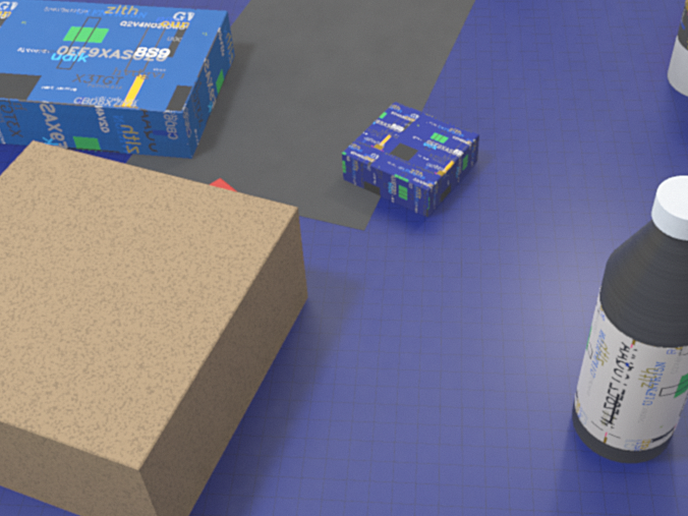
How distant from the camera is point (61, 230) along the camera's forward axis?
0.586 m

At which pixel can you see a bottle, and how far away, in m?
(651, 326), 0.467 m

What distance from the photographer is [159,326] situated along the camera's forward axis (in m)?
0.531

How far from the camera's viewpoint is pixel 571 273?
26.01 inches

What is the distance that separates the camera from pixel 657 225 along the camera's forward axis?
1.463 feet

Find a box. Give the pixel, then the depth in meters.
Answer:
(410, 158), 0.706 meters

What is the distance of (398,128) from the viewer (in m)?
0.730

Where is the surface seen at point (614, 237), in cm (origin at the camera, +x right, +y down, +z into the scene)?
(19.5, -1.5, 68.2)

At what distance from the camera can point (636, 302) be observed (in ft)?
1.528

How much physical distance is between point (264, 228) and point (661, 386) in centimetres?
24.6

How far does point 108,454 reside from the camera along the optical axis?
18.76 inches

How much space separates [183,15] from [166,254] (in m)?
0.324

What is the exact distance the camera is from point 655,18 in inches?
34.07

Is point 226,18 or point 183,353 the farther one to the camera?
point 226,18

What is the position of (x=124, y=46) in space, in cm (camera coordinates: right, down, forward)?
(-18.3, -17.6, 78.8)

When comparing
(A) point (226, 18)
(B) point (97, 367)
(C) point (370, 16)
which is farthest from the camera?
(C) point (370, 16)

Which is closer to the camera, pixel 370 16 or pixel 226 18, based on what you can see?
pixel 226 18

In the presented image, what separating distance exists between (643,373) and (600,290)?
4.8cm

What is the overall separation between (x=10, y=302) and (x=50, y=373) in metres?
0.061
